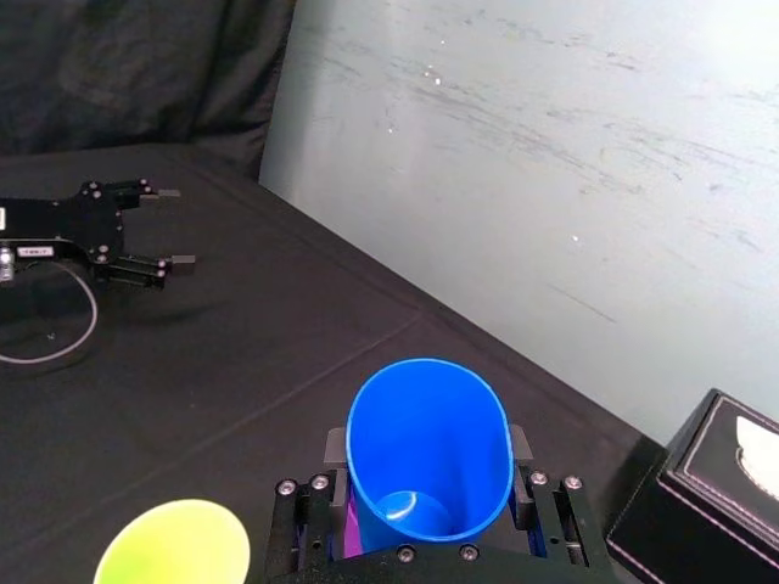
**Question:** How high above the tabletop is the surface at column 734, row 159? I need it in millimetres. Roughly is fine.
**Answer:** 216

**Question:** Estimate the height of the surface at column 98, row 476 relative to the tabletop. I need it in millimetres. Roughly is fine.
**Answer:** 0

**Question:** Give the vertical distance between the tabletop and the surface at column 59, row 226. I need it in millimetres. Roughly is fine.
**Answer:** 112

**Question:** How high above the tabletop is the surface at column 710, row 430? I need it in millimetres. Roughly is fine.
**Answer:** 98

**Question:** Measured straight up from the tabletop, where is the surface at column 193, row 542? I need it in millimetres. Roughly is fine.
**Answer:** 62

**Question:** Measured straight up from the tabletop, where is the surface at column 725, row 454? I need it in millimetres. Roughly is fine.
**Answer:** 97

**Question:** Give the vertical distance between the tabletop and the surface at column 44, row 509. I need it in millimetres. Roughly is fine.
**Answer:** 0

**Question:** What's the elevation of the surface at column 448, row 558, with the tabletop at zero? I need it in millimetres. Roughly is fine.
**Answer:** 218

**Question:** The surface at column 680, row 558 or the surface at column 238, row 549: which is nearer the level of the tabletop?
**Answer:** surface at column 680, row 558

